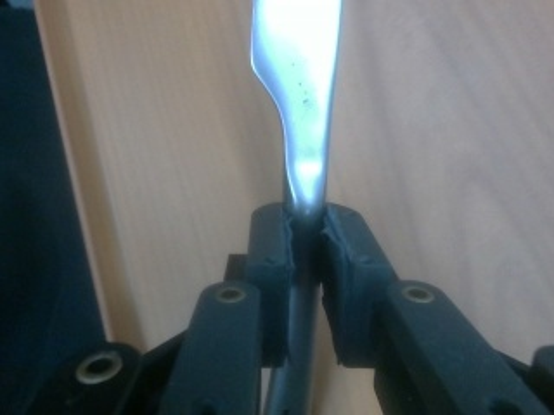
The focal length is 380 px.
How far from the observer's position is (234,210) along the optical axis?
0.154m

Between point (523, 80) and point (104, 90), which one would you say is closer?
point (523, 80)

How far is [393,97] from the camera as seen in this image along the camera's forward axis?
14.7cm

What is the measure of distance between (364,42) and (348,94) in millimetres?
22

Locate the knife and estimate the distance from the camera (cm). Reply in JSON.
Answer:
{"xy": [298, 104], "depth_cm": 8.4}

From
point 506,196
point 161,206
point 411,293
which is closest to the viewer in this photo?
point 411,293

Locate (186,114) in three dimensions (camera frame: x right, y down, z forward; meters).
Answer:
(-0.039, -0.040, 0.162)

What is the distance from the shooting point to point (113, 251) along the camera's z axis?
0.161 meters

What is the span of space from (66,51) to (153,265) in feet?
0.364

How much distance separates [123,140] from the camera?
16.6 cm

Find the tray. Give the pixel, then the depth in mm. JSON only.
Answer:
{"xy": [466, 130], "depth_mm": 141}

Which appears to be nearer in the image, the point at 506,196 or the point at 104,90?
the point at 506,196

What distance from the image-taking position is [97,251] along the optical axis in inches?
6.39

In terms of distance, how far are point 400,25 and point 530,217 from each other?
8.7 centimetres

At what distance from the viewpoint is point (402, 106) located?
146 mm

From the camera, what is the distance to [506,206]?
0.446 feet

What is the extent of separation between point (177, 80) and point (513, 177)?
139 millimetres

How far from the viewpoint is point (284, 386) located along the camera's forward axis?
98mm

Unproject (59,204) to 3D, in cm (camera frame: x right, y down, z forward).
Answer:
(-12.0, -0.1, 20.5)
